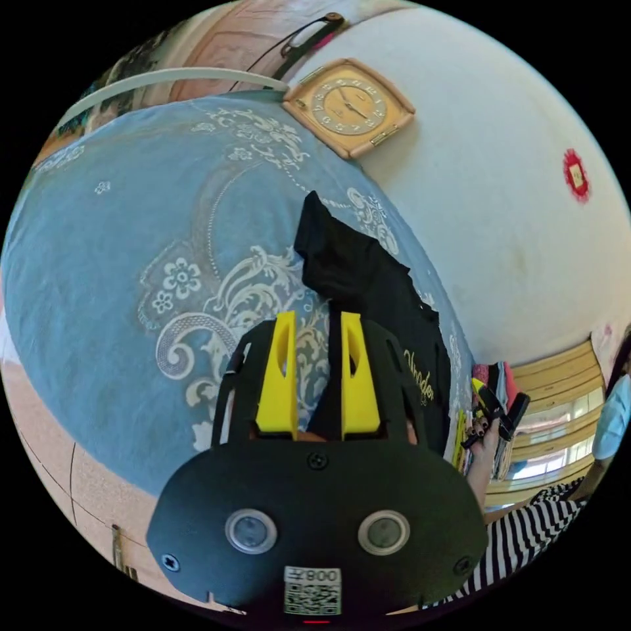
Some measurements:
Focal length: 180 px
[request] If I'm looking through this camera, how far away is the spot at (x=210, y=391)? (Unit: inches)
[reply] 5.6 inches, roughly.
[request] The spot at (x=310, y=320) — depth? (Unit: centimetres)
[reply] Maybe 23.9 centimetres.
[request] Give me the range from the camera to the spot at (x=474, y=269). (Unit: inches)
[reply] About 30.6 inches.
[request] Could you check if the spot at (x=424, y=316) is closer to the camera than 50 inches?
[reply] Yep
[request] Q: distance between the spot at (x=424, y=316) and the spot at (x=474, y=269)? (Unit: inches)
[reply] It's about 25.0 inches.
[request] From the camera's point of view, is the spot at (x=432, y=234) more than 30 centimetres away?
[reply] Yep
